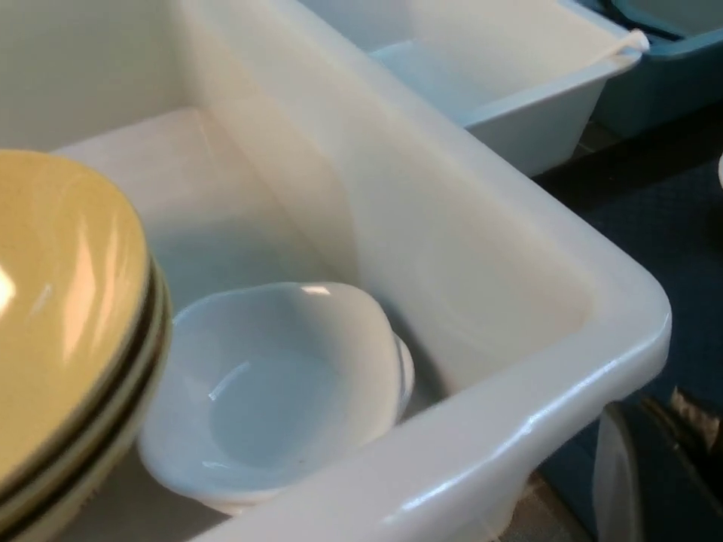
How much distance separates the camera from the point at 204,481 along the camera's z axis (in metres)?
0.307

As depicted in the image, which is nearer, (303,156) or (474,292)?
(474,292)

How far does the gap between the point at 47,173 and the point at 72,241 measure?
37mm

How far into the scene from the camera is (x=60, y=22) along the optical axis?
0.535m

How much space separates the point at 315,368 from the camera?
1.210ft

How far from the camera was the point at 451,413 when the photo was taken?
19.2cm

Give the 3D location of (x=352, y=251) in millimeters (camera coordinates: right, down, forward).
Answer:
(-6, -12, 411)

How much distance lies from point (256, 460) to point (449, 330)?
0.373ft

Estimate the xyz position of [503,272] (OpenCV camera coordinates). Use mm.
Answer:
(56, 1, 268)

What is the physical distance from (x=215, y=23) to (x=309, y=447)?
318 mm

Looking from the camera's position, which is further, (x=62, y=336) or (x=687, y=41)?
(x=687, y=41)

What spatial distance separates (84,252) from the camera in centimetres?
34.7

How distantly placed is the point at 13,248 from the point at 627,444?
34.9 cm

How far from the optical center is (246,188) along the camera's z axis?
527 mm

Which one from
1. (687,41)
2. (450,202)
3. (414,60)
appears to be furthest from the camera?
(414,60)

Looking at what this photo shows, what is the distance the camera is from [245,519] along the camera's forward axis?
0.581ft

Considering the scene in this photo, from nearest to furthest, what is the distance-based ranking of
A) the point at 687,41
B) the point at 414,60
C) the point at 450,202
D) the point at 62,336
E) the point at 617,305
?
the point at 617,305 < the point at 450,202 < the point at 62,336 < the point at 687,41 < the point at 414,60

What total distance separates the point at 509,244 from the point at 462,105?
0.352 metres

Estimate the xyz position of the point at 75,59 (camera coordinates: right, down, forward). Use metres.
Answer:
(-0.224, -0.166, 0.555)

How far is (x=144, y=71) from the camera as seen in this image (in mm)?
584

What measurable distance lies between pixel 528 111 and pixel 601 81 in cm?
5.7

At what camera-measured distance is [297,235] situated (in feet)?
1.585
